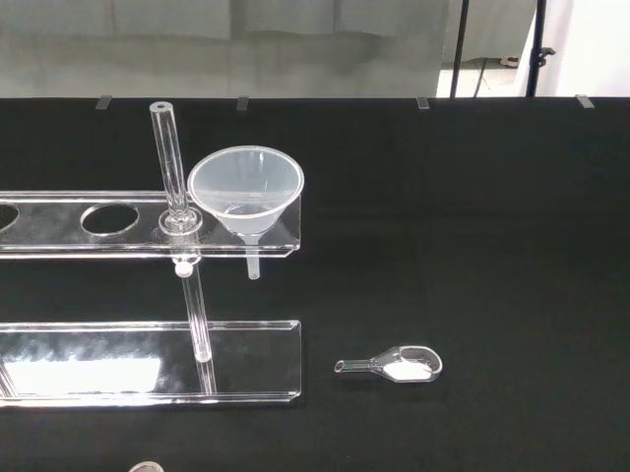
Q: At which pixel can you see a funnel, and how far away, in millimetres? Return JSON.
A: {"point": [244, 190], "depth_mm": 503}
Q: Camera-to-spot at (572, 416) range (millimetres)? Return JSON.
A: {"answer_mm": 574}
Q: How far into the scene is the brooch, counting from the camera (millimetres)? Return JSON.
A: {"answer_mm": null}
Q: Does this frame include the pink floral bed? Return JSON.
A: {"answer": false}
